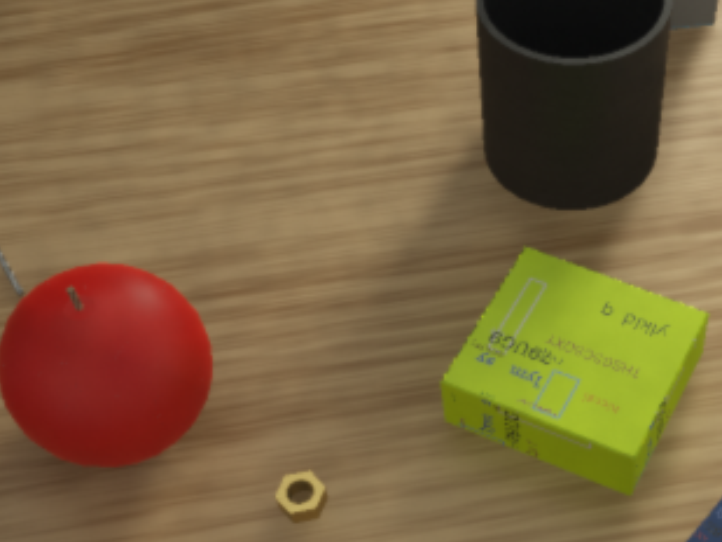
Operator: Pixel <713, 524> is it farther from camera than the mug at <573, 106>?
Robot: No
Operator: nearer the camera? pixel <71, 438> or pixel <704, 260>
Robot: Pixel <71, 438>
Operator: Does pixel <627, 410> sit beyond the 200 millimetres mark from the camera?
Robot: Yes
Operator: What is the distance between the camera and pixel <57, 89>?
Robot: 649 millimetres
Operator: Say how far pixel <704, 260> is from the mug at <573, 106>.
Robot: 88 millimetres
Operator: Please tell me the depth of pixel <657, 36> as seen from the camera.
Robot: 512 millimetres
Operator: Could you estimate how far pixel <475, 211> is from the camera?
Robot: 574 millimetres
